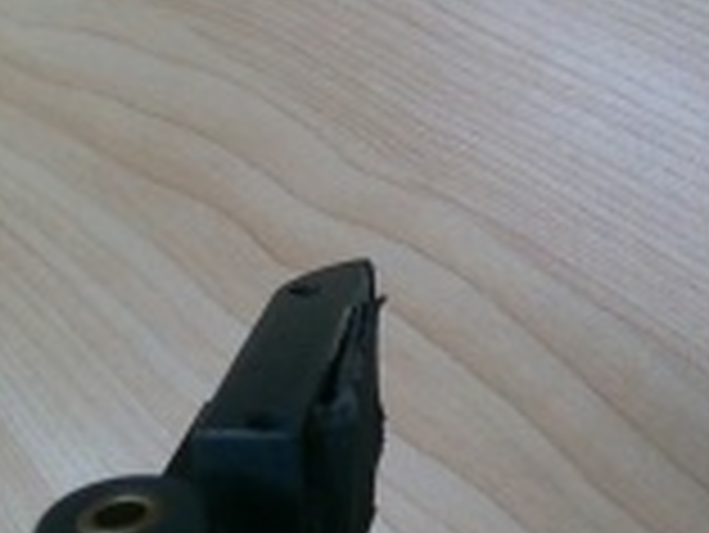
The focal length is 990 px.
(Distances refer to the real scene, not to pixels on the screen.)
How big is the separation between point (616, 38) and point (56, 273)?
14.4 cm

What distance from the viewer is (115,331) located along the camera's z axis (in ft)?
0.768

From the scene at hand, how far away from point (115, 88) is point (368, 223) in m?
0.092

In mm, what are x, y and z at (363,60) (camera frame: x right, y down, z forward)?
(3, -49, 238)

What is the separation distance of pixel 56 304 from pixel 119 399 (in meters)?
0.034

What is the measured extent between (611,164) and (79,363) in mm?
128

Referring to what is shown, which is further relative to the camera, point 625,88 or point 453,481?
point 625,88

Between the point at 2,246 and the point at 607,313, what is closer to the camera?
the point at 607,313

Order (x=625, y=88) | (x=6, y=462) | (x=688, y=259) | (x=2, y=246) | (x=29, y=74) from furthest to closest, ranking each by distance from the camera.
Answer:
(x=29, y=74) > (x=2, y=246) > (x=6, y=462) > (x=625, y=88) > (x=688, y=259)

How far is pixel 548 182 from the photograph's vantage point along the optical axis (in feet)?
0.666

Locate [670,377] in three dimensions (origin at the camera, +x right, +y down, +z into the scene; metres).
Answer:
(0.058, 0.020, 0.175)

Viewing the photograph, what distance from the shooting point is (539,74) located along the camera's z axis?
0.215 meters

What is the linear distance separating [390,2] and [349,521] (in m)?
0.183

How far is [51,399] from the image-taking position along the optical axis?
233 mm

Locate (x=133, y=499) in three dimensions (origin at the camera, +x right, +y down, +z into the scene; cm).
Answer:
(-1.5, 1.6, 7.2)

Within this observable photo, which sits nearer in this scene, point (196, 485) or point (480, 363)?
point (196, 485)

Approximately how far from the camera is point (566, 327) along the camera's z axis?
0.616ft

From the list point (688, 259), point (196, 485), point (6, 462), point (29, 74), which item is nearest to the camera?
point (196, 485)

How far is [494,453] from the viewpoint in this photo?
18.3 centimetres

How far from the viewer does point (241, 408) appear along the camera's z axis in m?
0.077

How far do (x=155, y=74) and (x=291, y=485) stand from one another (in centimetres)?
20.9

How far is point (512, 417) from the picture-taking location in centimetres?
18.5

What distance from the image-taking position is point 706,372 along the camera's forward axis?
0.172 m
